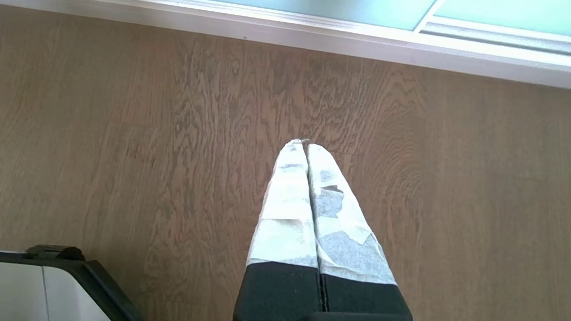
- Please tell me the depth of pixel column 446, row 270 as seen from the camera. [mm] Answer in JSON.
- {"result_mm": 625}
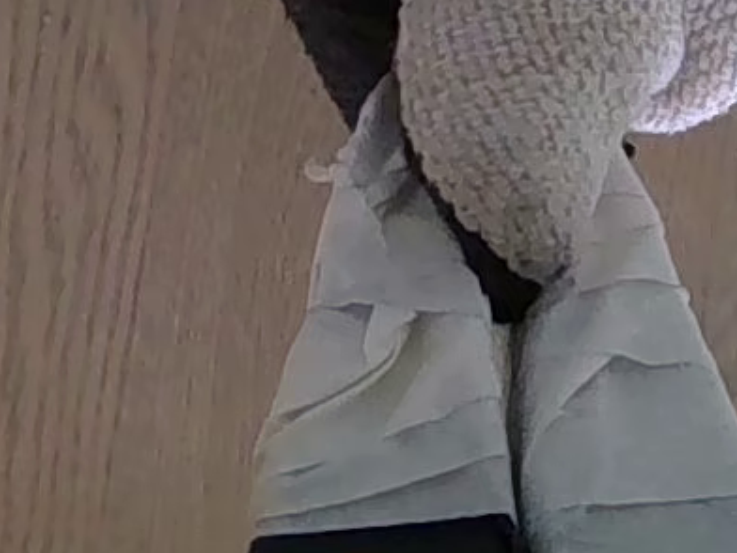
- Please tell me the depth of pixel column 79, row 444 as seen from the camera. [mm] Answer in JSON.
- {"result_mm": 348}
